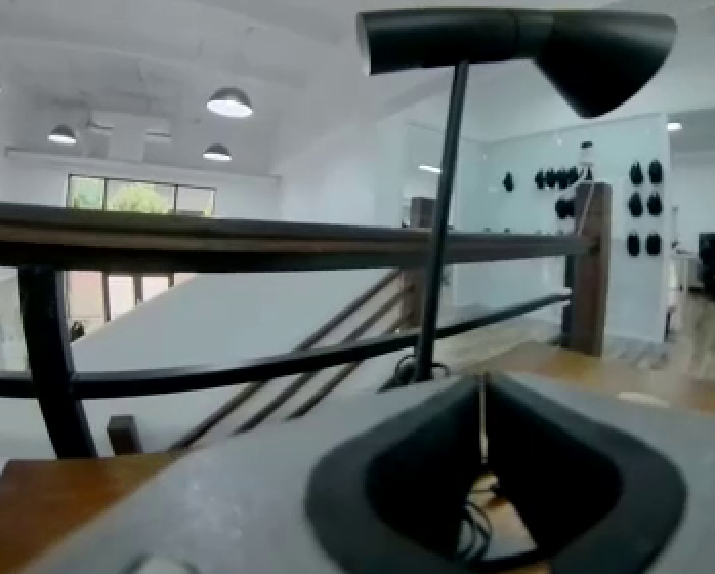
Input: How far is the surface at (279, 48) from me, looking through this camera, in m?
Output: approximately 3.87m
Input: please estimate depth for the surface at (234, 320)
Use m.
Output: approximately 2.01m
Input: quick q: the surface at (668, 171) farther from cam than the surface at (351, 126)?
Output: no
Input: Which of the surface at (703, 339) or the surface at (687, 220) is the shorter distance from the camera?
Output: the surface at (703, 339)
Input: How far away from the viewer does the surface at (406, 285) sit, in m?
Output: approximately 2.54m
